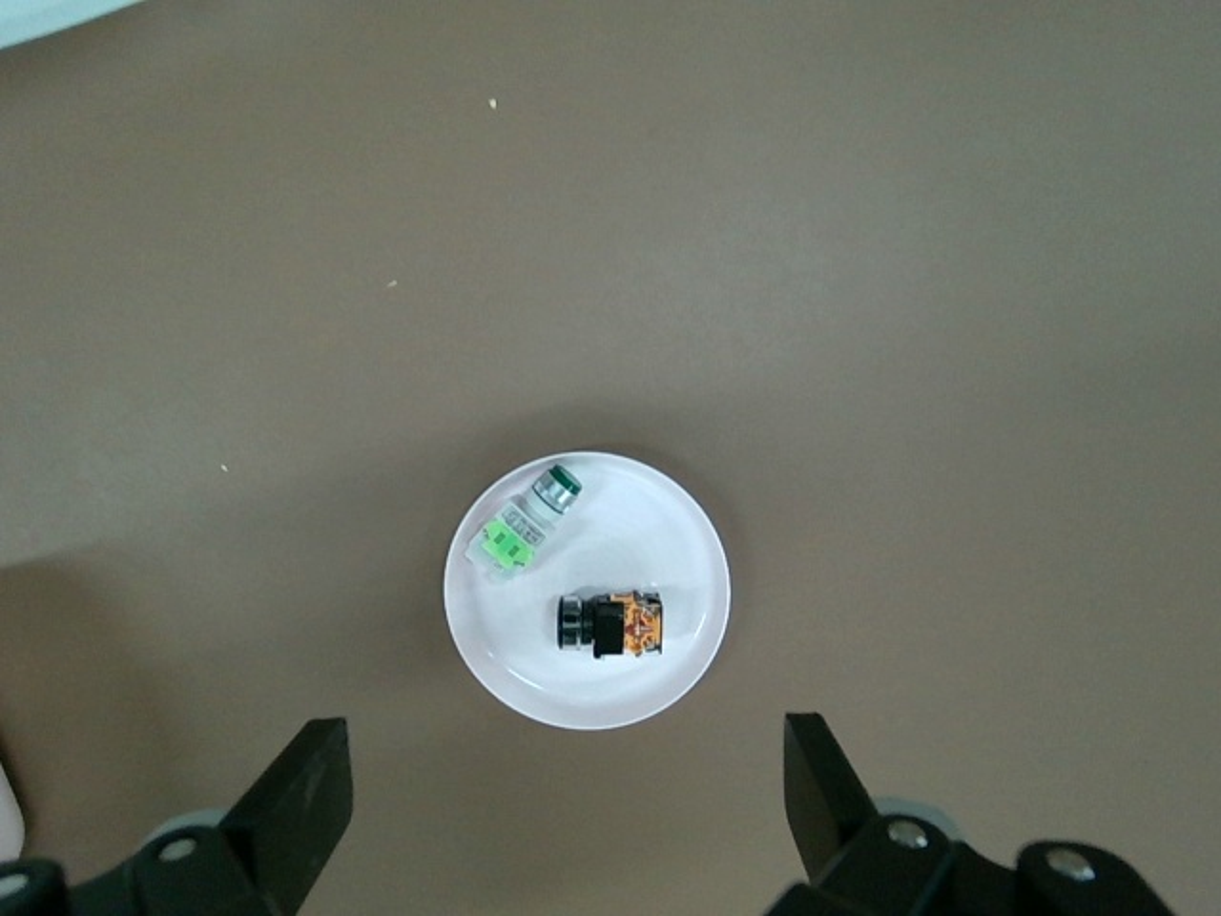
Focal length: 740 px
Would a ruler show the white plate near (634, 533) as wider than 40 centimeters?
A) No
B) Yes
A) No

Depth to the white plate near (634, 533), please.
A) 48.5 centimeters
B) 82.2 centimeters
A) 48.5 centimeters

